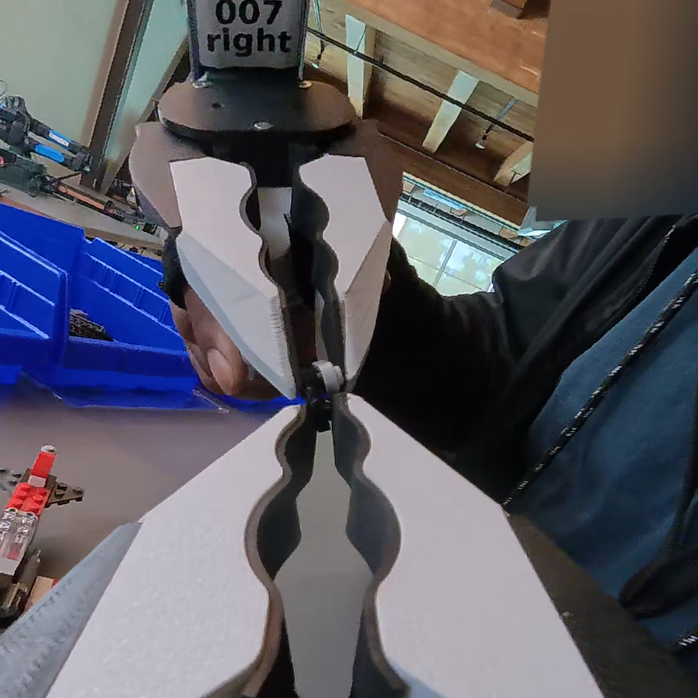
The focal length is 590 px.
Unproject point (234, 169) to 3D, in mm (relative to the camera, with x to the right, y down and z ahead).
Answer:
(-38, -56, 209)

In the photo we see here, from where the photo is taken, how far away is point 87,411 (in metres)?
0.506

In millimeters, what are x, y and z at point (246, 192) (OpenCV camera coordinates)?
(-33, -47, 199)

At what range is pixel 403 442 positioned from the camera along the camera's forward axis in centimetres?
11.3

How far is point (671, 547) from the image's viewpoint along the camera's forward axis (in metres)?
0.222

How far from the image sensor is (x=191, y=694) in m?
0.061

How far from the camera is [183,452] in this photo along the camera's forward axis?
20.03 inches

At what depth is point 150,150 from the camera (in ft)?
0.711

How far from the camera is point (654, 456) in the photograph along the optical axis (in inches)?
10.10

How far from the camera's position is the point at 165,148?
0.219 meters

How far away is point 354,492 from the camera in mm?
105

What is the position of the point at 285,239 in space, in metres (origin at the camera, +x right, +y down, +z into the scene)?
(-0.025, -0.038, 0.232)
